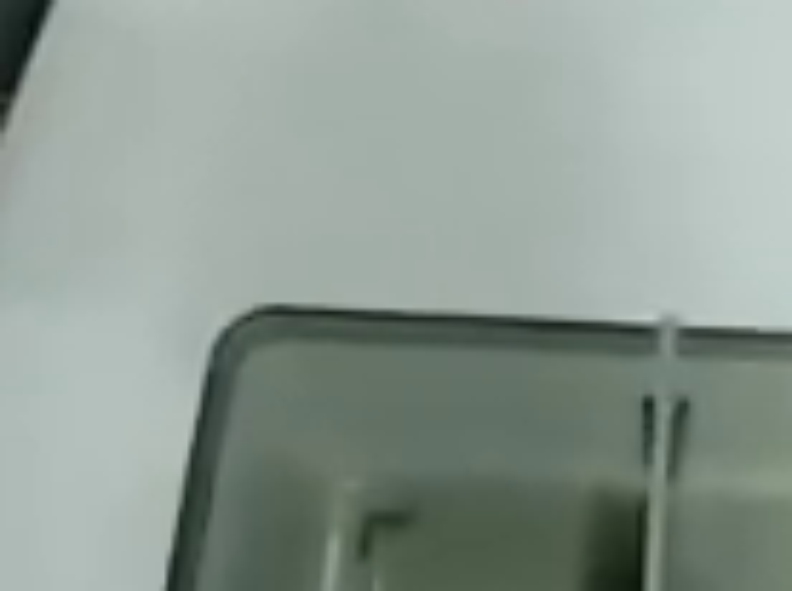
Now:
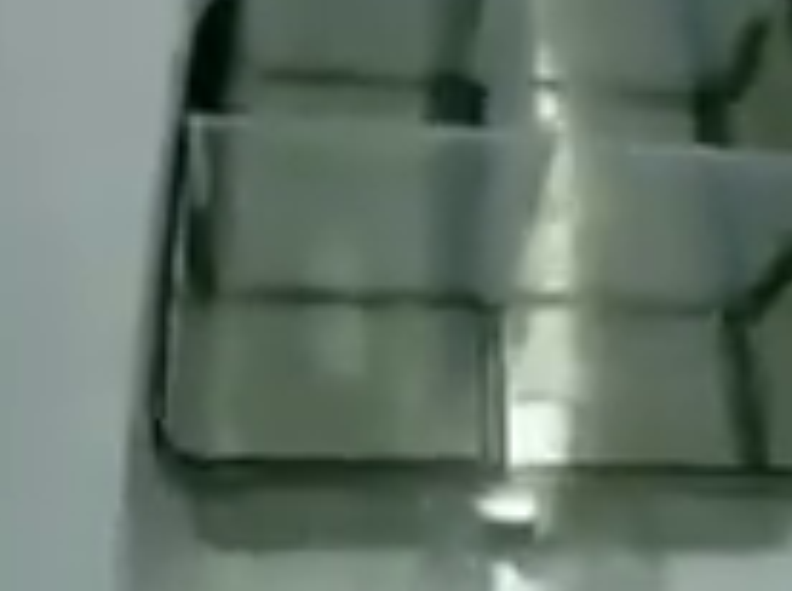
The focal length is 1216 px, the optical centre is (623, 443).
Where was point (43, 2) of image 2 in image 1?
out of view
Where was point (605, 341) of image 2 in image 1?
out of view
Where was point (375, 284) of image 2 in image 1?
out of view
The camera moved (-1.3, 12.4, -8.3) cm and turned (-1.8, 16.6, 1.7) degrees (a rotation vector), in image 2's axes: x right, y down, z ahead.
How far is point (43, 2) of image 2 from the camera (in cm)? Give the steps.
Same point in image 1: out of view, so can't triangulate
Estimated depth ≈ 23.5 cm
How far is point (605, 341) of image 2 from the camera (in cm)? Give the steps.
Same point in image 1: out of view, so can't triangulate
Estimated depth ≈ 23.5 cm
